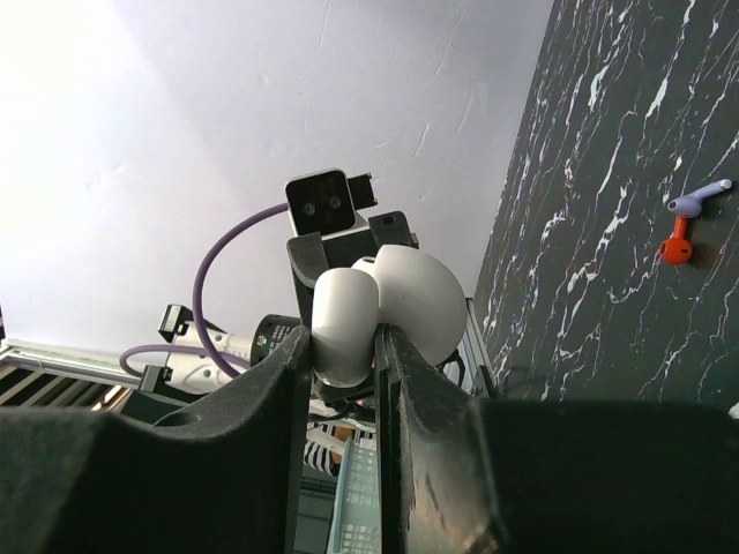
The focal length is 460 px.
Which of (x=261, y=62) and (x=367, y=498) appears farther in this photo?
(x=367, y=498)

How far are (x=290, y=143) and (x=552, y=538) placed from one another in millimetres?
787

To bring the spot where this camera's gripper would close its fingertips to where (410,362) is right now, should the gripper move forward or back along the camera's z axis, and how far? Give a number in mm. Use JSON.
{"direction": "back", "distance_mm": 45}

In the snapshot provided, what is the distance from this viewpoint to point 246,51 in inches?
28.08

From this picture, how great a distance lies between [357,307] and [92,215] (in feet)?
2.920

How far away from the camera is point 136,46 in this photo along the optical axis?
0.723 m

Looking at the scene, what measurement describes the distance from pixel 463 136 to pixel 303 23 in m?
0.304

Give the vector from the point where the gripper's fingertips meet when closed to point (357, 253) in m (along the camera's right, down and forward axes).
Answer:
(0.000, -0.034, 0.126)

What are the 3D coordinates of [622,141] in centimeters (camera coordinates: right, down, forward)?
(20.6, -11.4, 36.7)

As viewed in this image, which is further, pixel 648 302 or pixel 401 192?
pixel 401 192

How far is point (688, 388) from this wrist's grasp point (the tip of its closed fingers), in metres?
0.209

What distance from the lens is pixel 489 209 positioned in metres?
0.773

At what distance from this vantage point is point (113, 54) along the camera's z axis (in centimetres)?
73.0

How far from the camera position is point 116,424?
34 mm

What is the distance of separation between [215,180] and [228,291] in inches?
8.37

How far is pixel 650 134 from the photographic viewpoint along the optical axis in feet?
1.071

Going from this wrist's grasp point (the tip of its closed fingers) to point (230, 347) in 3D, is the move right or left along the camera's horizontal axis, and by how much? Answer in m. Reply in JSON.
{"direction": "left", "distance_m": 0.122}

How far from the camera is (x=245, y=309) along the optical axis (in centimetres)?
88.9

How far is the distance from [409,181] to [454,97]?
149 mm

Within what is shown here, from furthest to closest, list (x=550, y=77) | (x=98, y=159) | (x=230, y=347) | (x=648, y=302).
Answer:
(x=98, y=159), (x=550, y=77), (x=230, y=347), (x=648, y=302)

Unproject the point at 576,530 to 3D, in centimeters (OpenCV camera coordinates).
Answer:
(1.3, 1.6, 2.9)

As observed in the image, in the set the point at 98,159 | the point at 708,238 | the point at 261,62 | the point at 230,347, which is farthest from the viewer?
the point at 98,159

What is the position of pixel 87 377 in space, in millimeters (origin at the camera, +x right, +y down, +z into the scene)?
(-593, 202, 942)

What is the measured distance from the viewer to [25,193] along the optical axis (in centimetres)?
83.6

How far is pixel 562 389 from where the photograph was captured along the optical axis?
1.293ft

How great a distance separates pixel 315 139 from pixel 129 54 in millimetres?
327

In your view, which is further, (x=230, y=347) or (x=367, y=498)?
(x=367, y=498)
